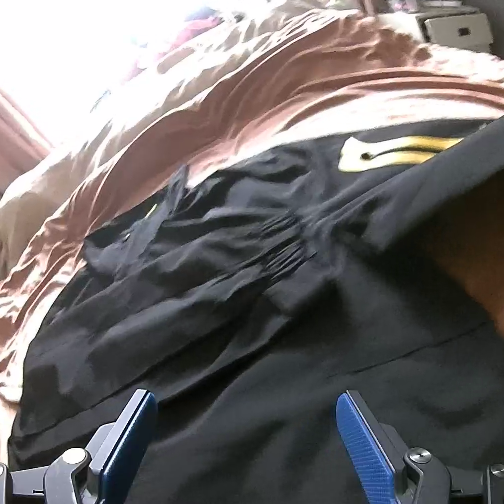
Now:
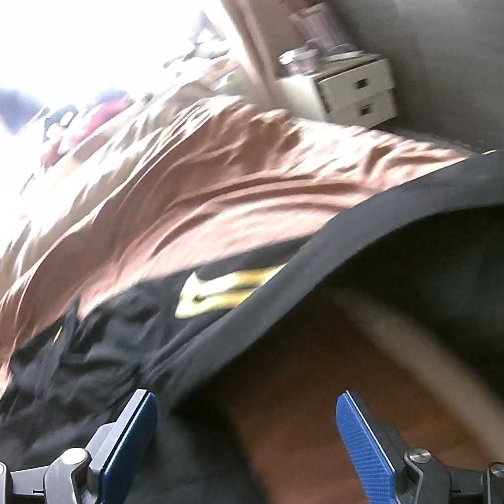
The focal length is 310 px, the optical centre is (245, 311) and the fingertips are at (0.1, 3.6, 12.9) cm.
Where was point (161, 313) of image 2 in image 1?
[317, 169]
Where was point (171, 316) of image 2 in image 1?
[334, 171]
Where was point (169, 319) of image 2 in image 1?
[331, 173]
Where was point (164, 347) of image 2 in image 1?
[329, 199]
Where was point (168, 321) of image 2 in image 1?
[330, 175]
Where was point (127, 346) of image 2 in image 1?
[270, 202]
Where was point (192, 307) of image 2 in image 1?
[361, 163]
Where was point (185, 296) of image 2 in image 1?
[348, 155]
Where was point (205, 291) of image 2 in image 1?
[374, 150]
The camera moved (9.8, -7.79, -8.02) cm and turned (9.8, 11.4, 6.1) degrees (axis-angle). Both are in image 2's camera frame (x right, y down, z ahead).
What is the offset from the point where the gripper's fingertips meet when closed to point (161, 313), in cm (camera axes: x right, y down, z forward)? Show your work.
Same point in image 1: (317, 169)
Lens distortion: large, but it mostly cancels out here
Without the rotation = (317, 169) rotated by (-9.8, -11.4, -6.1) degrees = (240, 228)
Parallax in y = 228 − 313 = -85 px
Pixels from centre = 228 − 311 = -83 px
Depth = (focal length × move down − pixels from centre × move ahead) ÷ parallax = (310 × (-7.79) − (-83) × (-8.02)) ÷ (-85) = (-2414.9 − 665.66) ÷ (-85) = -3080.56 ÷ (-85) = 36.2 cm
Right of the camera ≈ -10.1 cm
Down from the camera ≈ 0.3 cm
From the fingertips = (right, down, depth) − fingertips = (-10.1, 0.3, 36.2) − (0.1, 3.6, 12.9) = (-10.2, -3.3, 23.3) cm
If I closed now, would that point be between the fingertips? no
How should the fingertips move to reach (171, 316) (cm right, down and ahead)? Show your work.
Same point in image 1: (334, 171)
Lens distortion: large, but it mostly cancels out here
Without the rotation = (334, 171) rotated by (-9.8, -11.4, -6.1) degrees = (256, 229)
Parallax in y = 229 − 316 = -87 px
Pixels from centre = 229 − 311 = -82 px
Depth = (focal length × move down − pixels from centre × move ahead) ÷ parallax = (310 × (-7.79) − (-82) × (-8.02)) ÷ (-87) = (-2414.9 − 657.64) ÷ (-87) = -3072.54 ÷ (-87) = 35.3 cm
Right of the camera ≈ -8.6 cm
Down from the camera ≈ 0.7 cm
From the fingertips = (right, down, depth) − fingertips = (-8.6, 0.7, 35.3) − (0.1, 3.6, 12.9) = (-8.7, -2.9, 22.4) cm
If I closed now, would that point be between the fingertips? no
